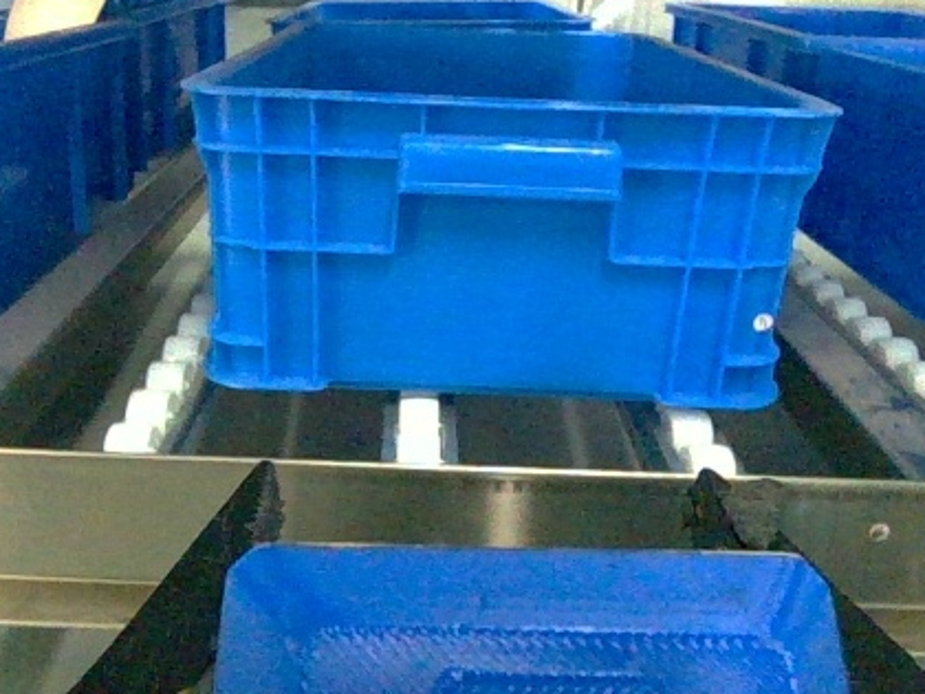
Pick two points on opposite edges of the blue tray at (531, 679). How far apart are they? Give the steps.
Real size ~ 4.4 cm
Opposite edges: (216, 679), (844, 679)
Apparent size = 844 - 216 = 628 px
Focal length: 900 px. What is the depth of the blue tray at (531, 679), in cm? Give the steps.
Distance = focal length * real size / apparent size = 900 * 4.4 / 628 = 6.3 cm
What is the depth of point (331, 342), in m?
0.473
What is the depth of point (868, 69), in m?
0.686
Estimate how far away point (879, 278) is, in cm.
66.9
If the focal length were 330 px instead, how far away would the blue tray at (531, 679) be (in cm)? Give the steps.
Distance = focal length * real size / apparent size = 330 * 4.4 / 628 = 2.3 cm
